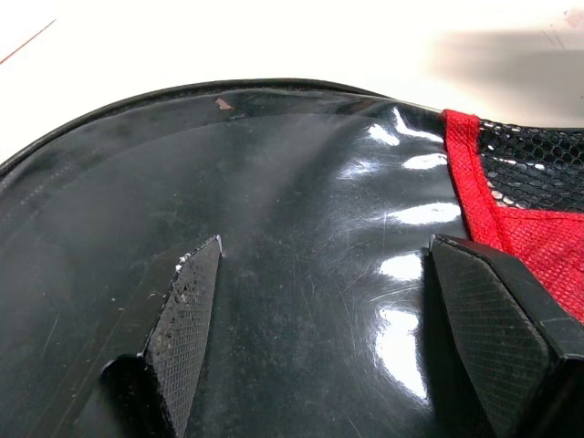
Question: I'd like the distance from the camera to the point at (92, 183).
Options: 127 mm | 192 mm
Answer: 127 mm

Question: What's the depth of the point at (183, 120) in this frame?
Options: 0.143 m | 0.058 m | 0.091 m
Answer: 0.143 m

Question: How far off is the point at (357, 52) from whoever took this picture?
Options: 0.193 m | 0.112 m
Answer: 0.193 m

